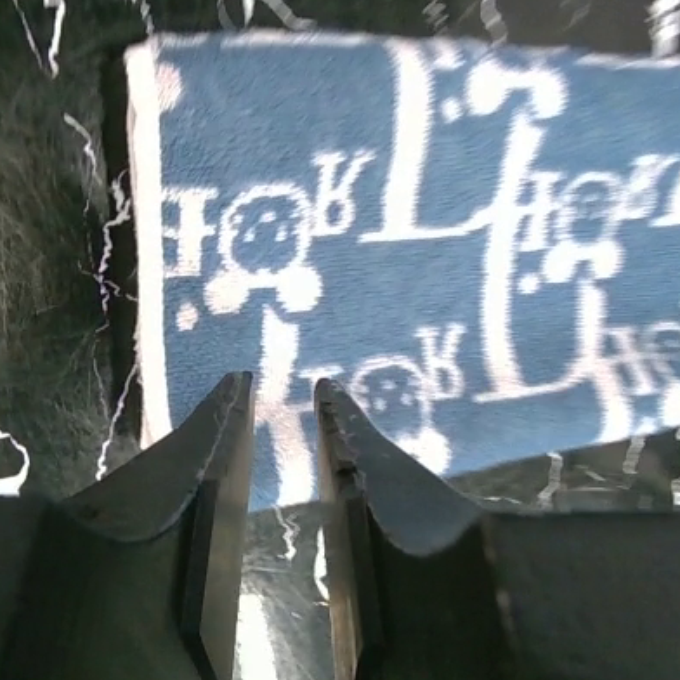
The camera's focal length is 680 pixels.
How far sideways must you move the gripper to be aligned with the blue towel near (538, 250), in mm?
Answer: right by 80
What's the camera depth reading for the blue towel, in mm? Leave out the unit.
Answer: 215
